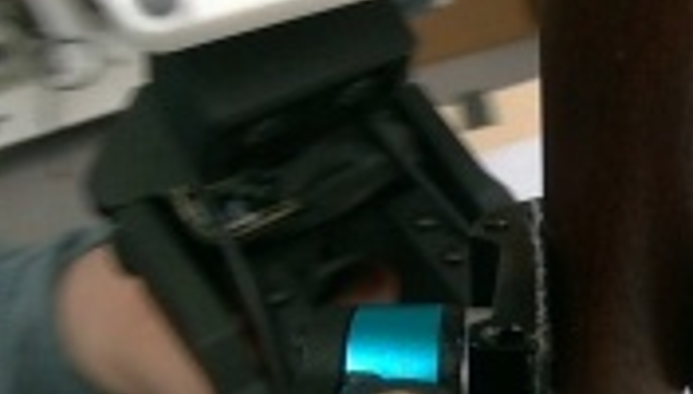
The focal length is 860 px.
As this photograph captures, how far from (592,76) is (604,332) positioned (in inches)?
1.10

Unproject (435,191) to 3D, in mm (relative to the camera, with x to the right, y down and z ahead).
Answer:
(19, -1, 183)

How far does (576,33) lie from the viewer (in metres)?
0.075

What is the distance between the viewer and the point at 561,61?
7.8 cm

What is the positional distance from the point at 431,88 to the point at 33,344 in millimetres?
1679

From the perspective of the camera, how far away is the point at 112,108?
2.127m

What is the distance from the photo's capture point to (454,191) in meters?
0.186

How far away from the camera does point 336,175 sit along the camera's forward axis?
18.2cm

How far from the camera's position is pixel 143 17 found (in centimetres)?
13.8

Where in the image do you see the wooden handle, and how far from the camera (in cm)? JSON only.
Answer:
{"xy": [651, 65], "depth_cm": 7.3}

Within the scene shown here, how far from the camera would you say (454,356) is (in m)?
0.075

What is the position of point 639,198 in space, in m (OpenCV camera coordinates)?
(0.028, 0.000, 0.080)

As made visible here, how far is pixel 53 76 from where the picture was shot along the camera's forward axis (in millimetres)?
2336

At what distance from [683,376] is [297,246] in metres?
0.106
